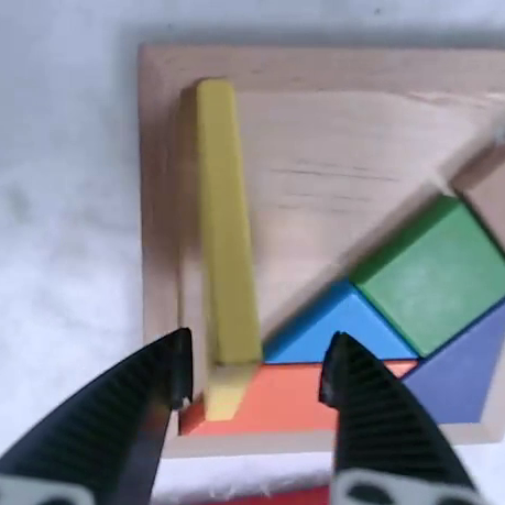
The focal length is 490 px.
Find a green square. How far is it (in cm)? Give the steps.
Position in the image: (441, 272)
Opposite edges: (388, 318), (486, 235)
Apparent size = √((486 − 388)² + (318 − 235)²) = 128 px
Physical size ≈ 3.6 cm
Distance = focal length × physical size ÷ apparent size = 490 × 3.6 ÷ 128 = 13.8 cm
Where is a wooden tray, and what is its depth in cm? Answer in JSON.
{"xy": [355, 134], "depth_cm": 13.2}
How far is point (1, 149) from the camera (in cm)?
12.6
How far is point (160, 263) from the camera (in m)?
0.137
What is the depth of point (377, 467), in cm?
8.1
